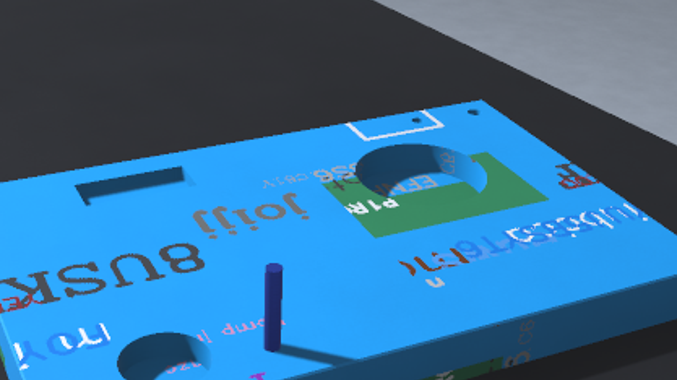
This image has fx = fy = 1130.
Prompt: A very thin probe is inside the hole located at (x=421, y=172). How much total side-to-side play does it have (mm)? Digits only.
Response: 41

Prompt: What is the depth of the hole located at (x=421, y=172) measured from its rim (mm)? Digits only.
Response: 9

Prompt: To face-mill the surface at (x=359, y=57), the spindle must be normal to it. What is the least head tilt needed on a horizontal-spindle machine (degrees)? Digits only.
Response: 90

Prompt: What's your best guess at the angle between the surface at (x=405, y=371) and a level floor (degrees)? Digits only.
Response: 90

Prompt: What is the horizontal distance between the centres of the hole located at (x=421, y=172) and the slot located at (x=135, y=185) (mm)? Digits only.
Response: 87

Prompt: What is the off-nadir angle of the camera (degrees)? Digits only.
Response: 62

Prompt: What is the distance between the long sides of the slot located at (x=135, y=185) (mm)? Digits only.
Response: 13

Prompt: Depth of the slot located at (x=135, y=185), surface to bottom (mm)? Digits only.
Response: 4

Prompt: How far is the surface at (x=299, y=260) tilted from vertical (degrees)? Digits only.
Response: 90

